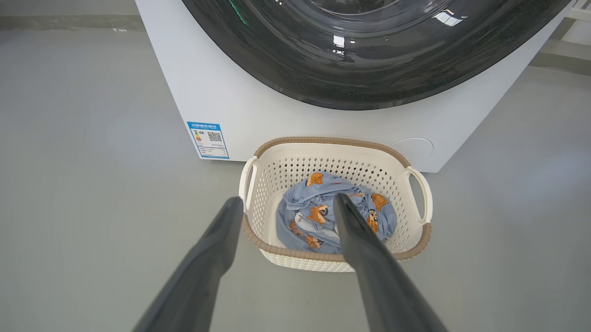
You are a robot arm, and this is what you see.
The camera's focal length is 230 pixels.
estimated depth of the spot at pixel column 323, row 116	40.5 cm
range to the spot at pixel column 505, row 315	36.8 cm
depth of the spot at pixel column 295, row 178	48.1 cm
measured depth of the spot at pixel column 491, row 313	36.9 cm
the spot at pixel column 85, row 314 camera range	34.8 cm
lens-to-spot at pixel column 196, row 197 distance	48.4 cm
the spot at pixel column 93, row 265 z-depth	39.4 cm
